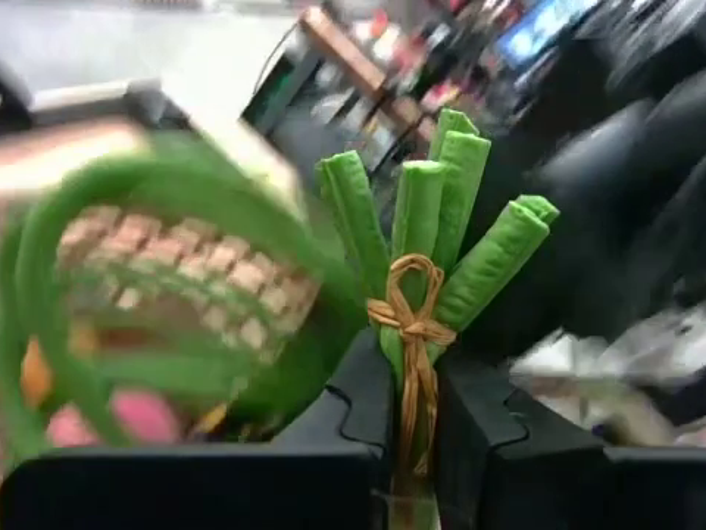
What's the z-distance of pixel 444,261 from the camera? Approximately 9.1cm
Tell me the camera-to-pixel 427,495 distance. Approximately 8.6cm
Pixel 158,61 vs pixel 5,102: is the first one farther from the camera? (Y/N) Y
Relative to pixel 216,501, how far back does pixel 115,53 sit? Approximately 224.3cm
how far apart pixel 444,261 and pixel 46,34 Approximately 253.4cm
